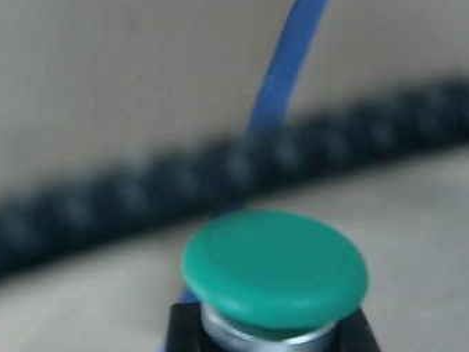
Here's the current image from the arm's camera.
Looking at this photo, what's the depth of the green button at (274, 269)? That's 5.8 in.
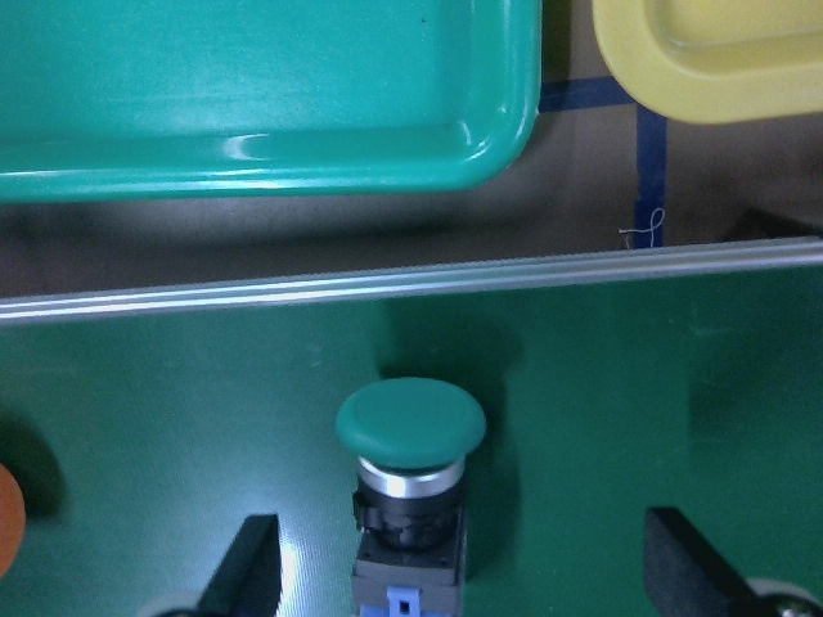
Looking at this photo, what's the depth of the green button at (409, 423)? That's 6.2 in.
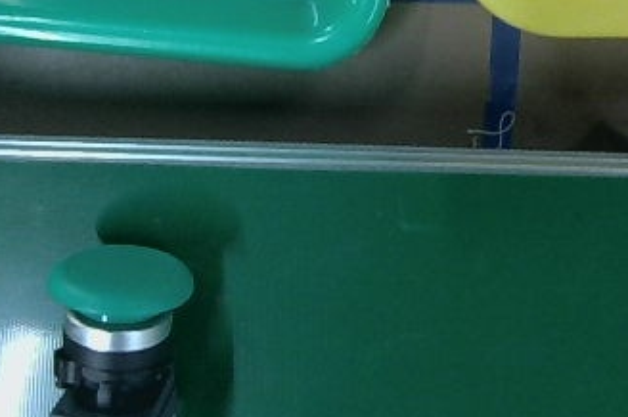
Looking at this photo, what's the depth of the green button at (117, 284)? That's 9.3 in.
